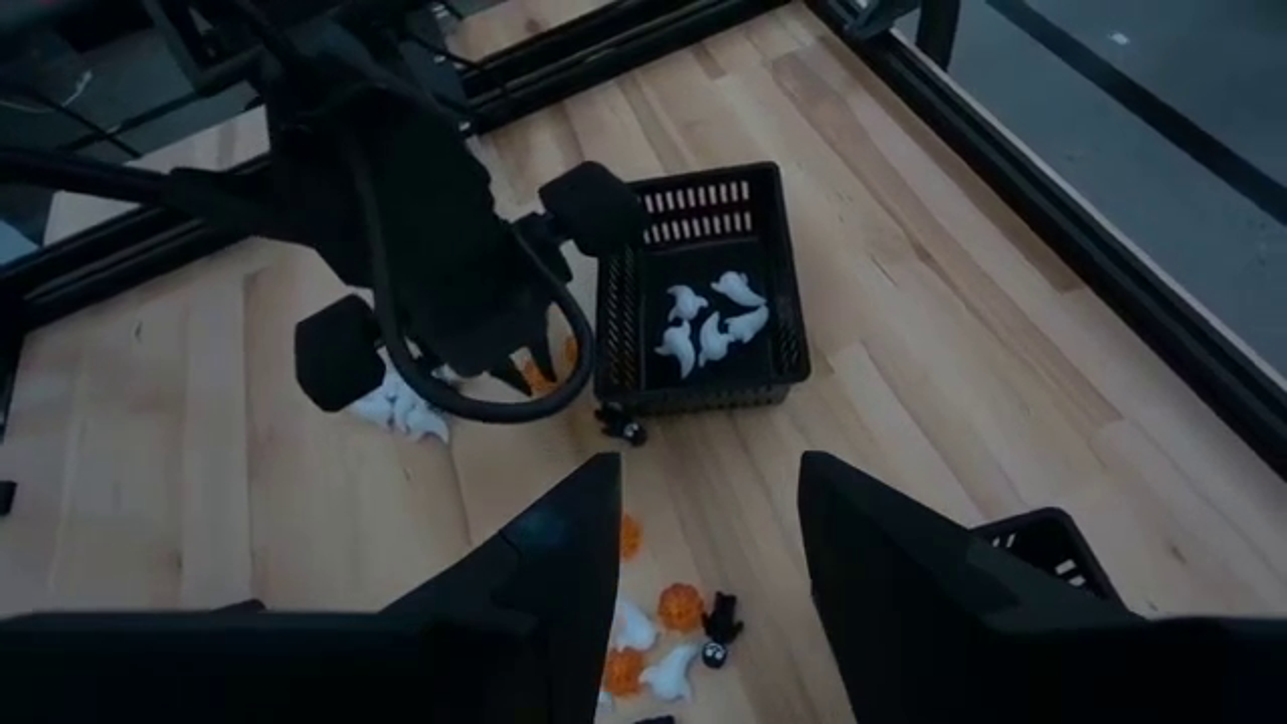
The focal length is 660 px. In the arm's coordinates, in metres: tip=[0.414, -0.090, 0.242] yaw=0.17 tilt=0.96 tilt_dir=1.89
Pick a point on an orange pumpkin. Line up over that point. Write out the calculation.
Orange pumpkin: at (680, 604)
Going straight down, the gripper lands at: (780, 680)
Offset right in the image ≈ -0.046 m
Offset up in the image ≈ 0.035 m
Image right, in the arm's axes = (cos(yaw), sin(yaw)) = (cos(0.17), sin(0.17)) = (0.986, 0.169)
Image up, in the arm's axes = (-sin(yaw), cos(yaw)) = (-0.169, 0.986)
Move = offset right · image right + offset up · image up = -0.046 · (0.986, 0.169) + 0.035 · (-0.169, 0.986) = (-0.051, 0.027) m
Goal = tip + move = (0.414, -0.090) + (-0.051, 0.027) = (0.363, -0.063) m
Length of the move = √((-0.051)² + 0.027²) = 0.058 m
Already lined up (within 0.02 m)? 0.058 ≥ 0.02, so no
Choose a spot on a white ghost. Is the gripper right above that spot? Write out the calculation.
White ghost: at (664, 674)
Going straight down, the gripper lands at: (780, 680)
Offset right in the image ≈ -0.053 m
Offset up in the image ≈ 0.002 m
Image right, in the arm's axes = (cos(yaw), sin(yaw)) = (cos(0.17), sin(0.17)) = (0.986, 0.169)
Image up, in the arm's axes = (-sin(yaw), cos(yaw)) = (-0.169, 0.986)
Move = offset right · image right + offset up · image up = -0.053 · (0.986, 0.169) + 0.002 · (-0.169, 0.986) = (-0.053, -0.007) m
Goal = tip + move = (0.414, -0.090) + (-0.053, -0.007) = (0.361, -0.097) m
Length of the move = √((-0.053)² + (-0.007)²) = 0.053 m
Lined up (within 0.02 m)? 0.053 ≥ 0.02, so no
